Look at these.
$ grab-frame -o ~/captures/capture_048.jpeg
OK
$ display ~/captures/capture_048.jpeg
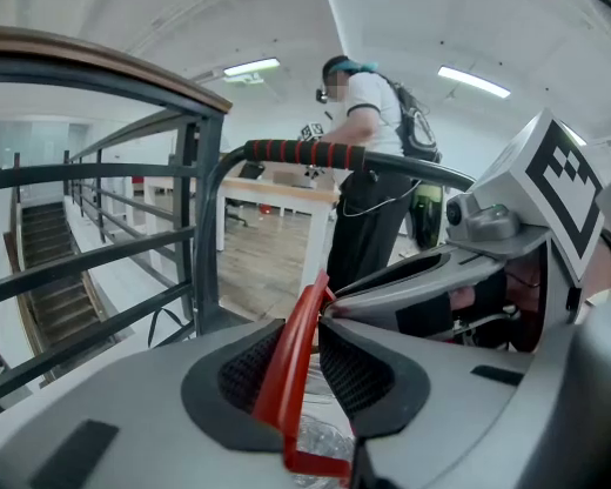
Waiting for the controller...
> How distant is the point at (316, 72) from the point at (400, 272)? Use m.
Looks like 4.33 m.
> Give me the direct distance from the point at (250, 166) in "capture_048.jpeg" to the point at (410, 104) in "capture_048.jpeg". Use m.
Looks like 2.03 m.
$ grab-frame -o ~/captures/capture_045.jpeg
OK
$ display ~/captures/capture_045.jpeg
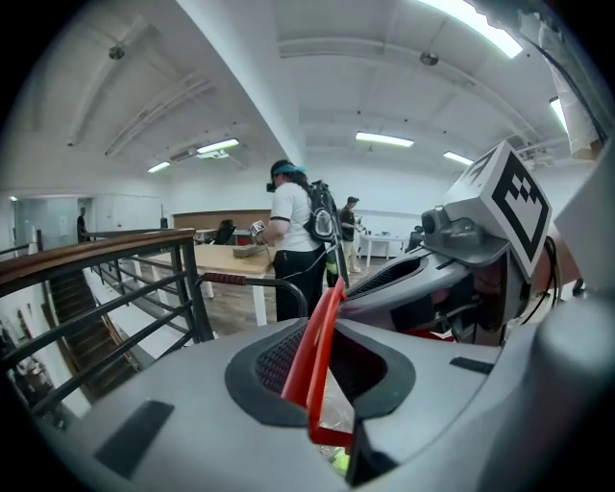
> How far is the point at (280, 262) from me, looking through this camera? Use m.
The camera is 0.88 m from the point at (280, 262).
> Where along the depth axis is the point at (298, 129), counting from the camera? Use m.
It's roughly 2.59 m from the lens.
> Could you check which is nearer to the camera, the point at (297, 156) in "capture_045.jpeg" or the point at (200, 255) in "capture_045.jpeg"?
The point at (200, 255) in "capture_045.jpeg", I think.
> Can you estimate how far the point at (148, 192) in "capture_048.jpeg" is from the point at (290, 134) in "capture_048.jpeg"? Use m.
Estimated: 3.70 m.
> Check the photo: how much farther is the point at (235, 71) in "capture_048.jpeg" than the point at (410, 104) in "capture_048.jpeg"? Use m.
About 1.77 m further away.
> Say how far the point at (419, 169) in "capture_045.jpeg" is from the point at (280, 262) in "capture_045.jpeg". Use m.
Somewhere around 4.91 m.
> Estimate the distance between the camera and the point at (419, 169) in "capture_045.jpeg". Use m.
The point at (419, 169) in "capture_045.jpeg" sits about 3.48 m away.
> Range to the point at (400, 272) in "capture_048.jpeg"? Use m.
That's 0.14 m.
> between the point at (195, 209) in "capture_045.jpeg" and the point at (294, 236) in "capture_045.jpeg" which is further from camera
The point at (195, 209) in "capture_045.jpeg" is deeper.
